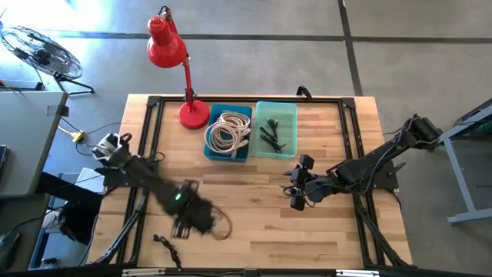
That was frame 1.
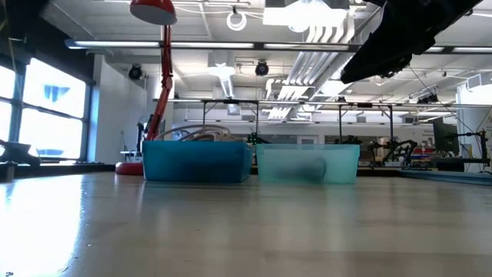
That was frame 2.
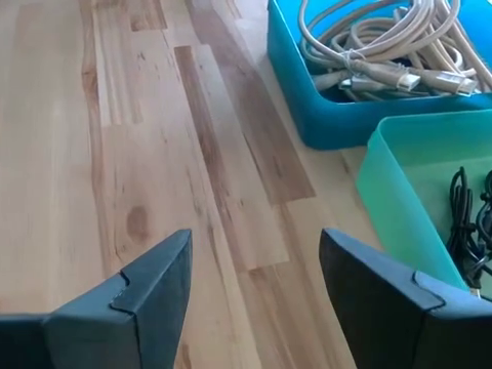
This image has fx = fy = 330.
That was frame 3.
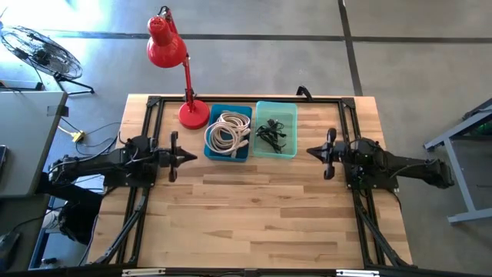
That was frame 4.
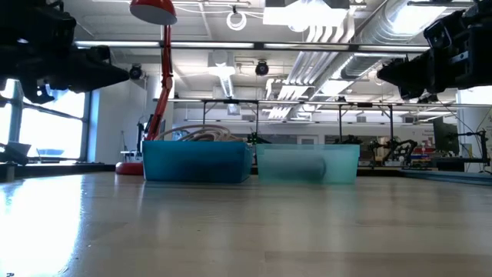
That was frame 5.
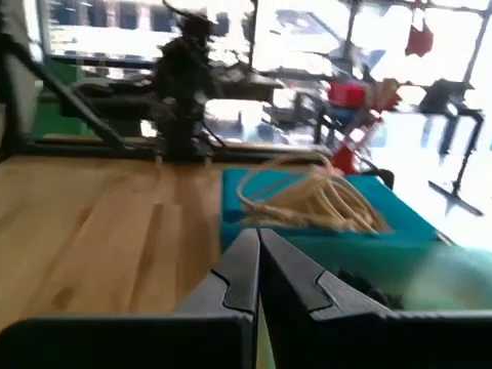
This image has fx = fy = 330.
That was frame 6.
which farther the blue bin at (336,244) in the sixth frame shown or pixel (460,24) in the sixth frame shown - Pixel (460,24) in the sixth frame shown.
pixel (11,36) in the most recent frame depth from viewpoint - 0.597 m.
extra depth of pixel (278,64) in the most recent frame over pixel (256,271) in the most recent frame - 3.392 m.
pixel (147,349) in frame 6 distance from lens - 0.035 m.
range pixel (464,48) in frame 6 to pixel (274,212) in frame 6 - 4.169 m.
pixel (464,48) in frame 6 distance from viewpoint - 3.566 m.
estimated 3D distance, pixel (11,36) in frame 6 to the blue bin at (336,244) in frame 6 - 0.682 m.
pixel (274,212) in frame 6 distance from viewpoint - 0.375 m.
